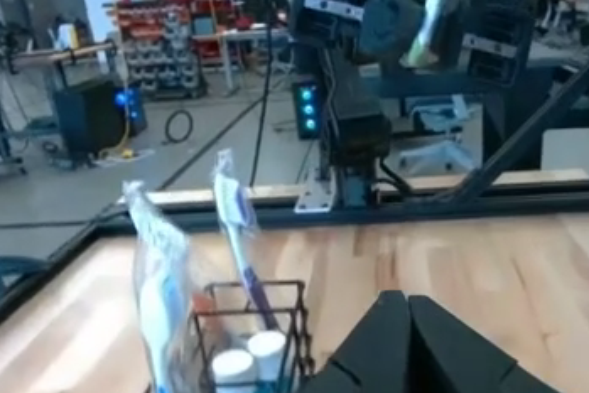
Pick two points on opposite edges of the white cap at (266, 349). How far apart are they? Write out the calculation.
Physical size ≈ 2.8 cm
Edge pixels: (266, 331), (266, 380)
Apparent size = 380 − 331 = 49 px
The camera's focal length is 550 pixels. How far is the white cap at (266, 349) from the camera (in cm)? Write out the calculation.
Depth = focal length × physical size ÷ apparent size = 550 × 2.8 ÷ 49 = 31.4 cm
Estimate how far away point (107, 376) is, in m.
0.47
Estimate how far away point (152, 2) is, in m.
4.47
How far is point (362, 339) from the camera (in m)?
0.08
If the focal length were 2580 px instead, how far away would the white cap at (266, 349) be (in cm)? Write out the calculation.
Depth = focal length × physical size ÷ apparent size = 2580 × 2.8 ÷ 49 = 147.4 cm
